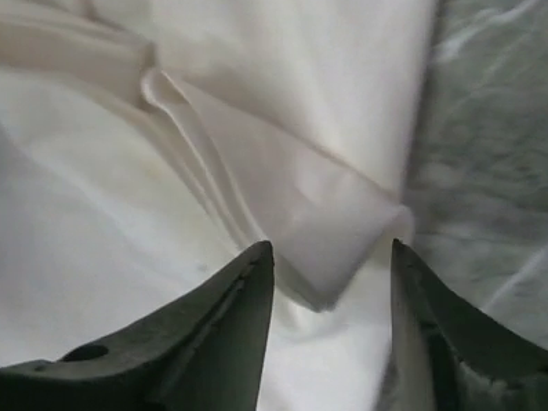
Input: The gripper tips — how far from the cloth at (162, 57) in centimeters? Number only.
Output: 7.9
